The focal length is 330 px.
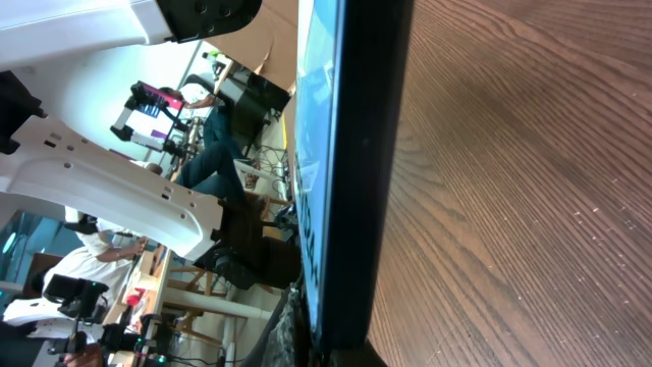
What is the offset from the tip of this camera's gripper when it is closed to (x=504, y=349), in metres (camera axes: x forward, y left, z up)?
(0.142, -0.132, -0.086)

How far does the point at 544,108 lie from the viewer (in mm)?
283

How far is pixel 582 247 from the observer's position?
223 millimetres

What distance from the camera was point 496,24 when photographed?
1.206 feet

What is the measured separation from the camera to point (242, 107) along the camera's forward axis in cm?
360.8

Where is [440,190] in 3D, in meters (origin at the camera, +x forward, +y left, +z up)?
(0.343, -0.122, -0.009)

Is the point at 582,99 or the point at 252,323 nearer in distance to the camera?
the point at 582,99

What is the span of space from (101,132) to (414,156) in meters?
4.009

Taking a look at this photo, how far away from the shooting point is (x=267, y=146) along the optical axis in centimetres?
346.1

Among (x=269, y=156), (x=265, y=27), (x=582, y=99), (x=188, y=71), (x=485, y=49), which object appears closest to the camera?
(x=582, y=99)

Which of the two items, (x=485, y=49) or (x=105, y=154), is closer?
(x=105, y=154)

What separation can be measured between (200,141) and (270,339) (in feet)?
9.856

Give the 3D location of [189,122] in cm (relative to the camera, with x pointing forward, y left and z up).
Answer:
(291.3, 117.6, 52.1)

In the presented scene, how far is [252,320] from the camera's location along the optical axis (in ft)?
7.523

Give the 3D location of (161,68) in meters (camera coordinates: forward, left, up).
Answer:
(3.524, 1.734, 1.213)

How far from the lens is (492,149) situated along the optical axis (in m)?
0.310

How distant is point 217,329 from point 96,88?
2773 mm

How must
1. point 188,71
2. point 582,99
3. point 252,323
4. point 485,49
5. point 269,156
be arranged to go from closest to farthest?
point 582,99, point 485,49, point 252,323, point 269,156, point 188,71

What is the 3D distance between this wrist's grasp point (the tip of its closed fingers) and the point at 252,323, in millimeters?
2427

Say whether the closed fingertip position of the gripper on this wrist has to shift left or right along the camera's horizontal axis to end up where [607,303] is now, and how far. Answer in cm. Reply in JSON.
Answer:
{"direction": "right", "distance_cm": 17.5}

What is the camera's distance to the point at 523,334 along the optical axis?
0.758 ft

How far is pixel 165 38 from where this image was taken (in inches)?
7.94

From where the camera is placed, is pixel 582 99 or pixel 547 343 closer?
pixel 547 343

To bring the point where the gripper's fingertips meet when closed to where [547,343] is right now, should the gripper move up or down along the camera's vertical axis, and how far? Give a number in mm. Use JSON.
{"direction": "down", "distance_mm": 72}

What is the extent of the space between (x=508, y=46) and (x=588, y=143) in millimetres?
149

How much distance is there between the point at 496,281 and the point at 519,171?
0.312 ft

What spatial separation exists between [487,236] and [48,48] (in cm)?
34.6
